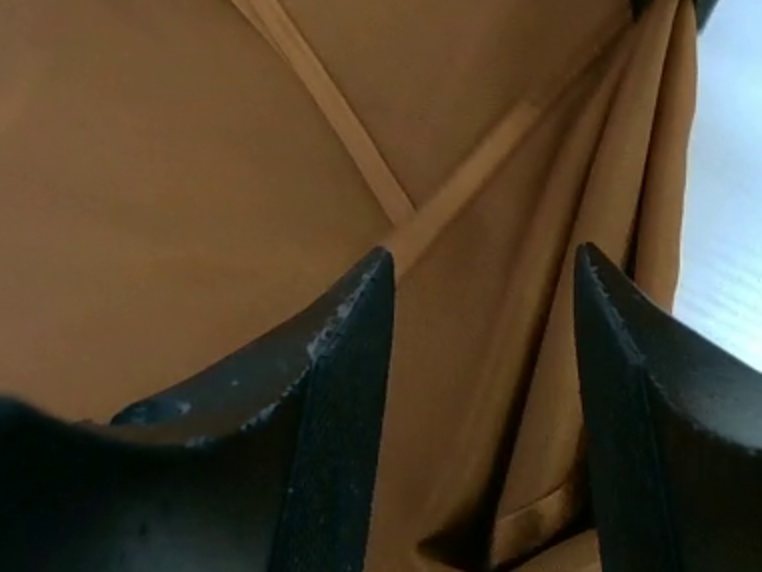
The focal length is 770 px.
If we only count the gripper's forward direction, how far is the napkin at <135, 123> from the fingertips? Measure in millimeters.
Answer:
88
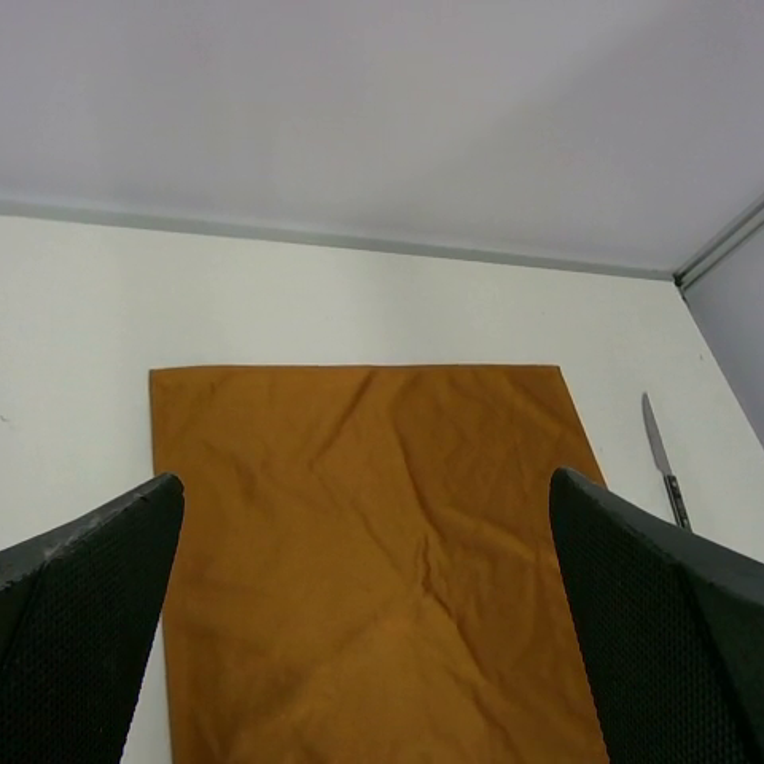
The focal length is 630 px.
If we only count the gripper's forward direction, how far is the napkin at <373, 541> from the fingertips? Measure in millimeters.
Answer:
174
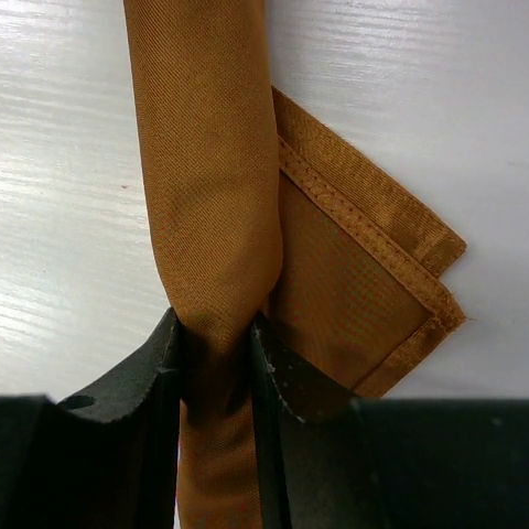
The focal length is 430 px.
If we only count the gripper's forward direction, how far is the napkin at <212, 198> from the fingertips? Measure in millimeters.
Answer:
10
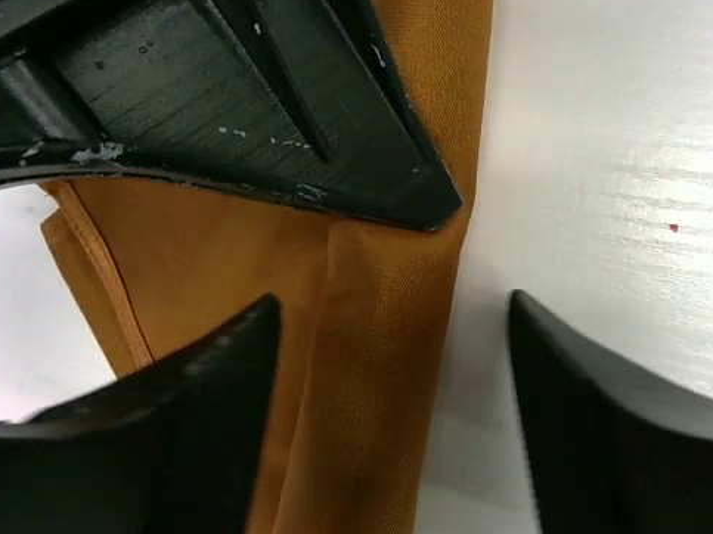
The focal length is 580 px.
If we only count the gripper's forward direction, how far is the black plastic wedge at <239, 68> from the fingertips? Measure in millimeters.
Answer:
14
